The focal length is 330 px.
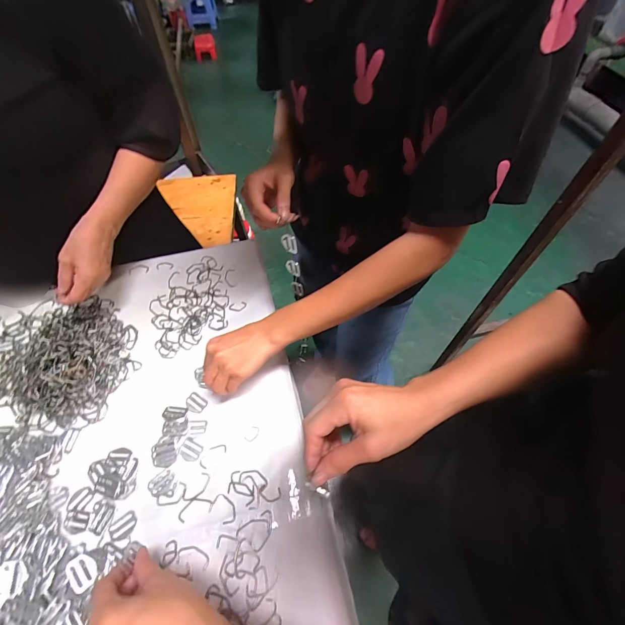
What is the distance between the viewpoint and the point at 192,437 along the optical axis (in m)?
0.449

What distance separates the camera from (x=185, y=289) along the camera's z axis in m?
0.588

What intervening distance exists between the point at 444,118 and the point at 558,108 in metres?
0.106

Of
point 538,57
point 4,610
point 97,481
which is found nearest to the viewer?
point 538,57

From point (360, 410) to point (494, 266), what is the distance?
147.0 centimetres

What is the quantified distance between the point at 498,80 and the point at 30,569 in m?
0.646

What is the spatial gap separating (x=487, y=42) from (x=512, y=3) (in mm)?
25

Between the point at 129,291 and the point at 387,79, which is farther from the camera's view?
the point at 129,291

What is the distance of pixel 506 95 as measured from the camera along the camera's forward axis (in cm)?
27.5

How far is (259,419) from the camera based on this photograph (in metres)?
0.462

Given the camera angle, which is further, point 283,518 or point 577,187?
point 577,187

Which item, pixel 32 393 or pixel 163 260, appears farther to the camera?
pixel 163 260

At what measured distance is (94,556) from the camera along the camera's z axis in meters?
0.382

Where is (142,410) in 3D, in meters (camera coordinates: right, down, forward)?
(-0.242, 0.139, 0.474)

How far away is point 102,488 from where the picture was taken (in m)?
0.417

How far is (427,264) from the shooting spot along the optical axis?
1.266ft

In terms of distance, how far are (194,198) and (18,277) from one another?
512 mm

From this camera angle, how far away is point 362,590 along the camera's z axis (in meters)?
0.885

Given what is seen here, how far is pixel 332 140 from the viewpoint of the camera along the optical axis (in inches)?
17.21

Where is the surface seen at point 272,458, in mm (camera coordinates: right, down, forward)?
(-52, 191, 436)

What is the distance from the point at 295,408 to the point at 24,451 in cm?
35.6

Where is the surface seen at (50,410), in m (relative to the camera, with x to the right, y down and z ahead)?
(-0.366, 0.137, 0.465)

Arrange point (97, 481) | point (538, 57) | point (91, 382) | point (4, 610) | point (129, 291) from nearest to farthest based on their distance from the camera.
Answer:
point (538, 57)
point (4, 610)
point (97, 481)
point (91, 382)
point (129, 291)
